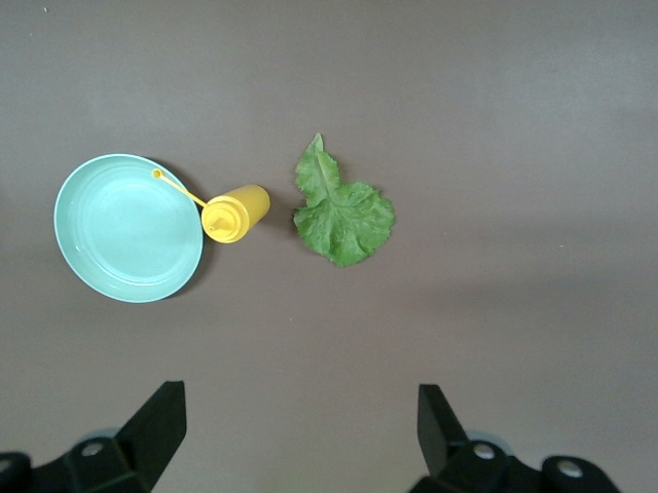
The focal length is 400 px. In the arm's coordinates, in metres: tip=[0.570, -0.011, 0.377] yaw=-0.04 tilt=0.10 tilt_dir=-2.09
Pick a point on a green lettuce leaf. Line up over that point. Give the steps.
Green lettuce leaf: at (345, 221)
Going straight down, the gripper lands at: (333, 236)
Gap right in the picture ≈ 0.016 m
Gap up in the picture ≈ 0.020 m
Picture right, in the arm's axes = (cos(yaw), sin(yaw)) = (cos(-0.04), sin(-0.04)) = (0.999, -0.040)
Picture up, in the arm's axes = (-sin(yaw), cos(yaw)) = (0.040, 0.999)
Move = gap right × picture right + gap up × picture up = 0.016 × (0.999, -0.040) + 0.020 × (0.040, 0.999) = (0.017, 0.019) m
Target = tip + move = (0.570, -0.011) + (0.017, 0.019) = (0.587, 0.008) m
Distance to move = √(0.017² + 0.019²) = 0.025 m
Lined up before the move (within 0.02 m)? 0.025 ≥ 0.02, so no
